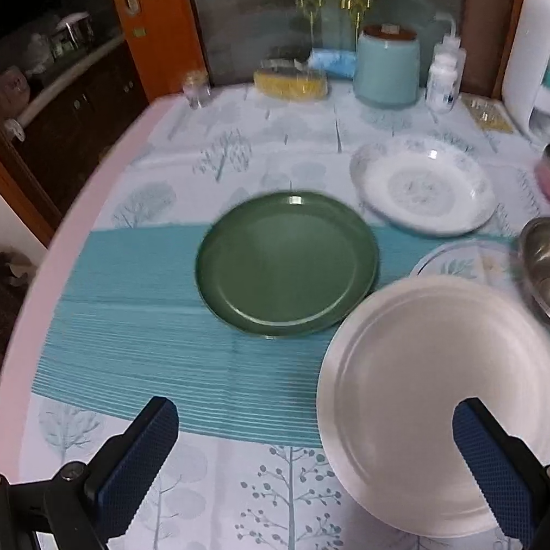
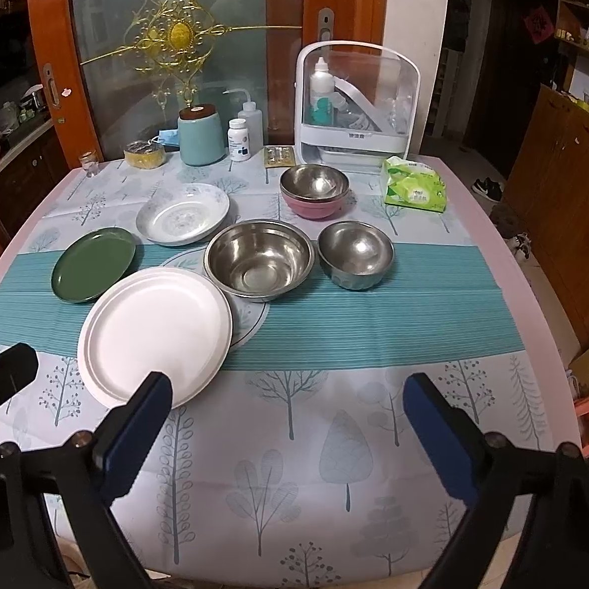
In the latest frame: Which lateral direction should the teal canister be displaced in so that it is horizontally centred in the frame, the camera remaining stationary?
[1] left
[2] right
[2] right

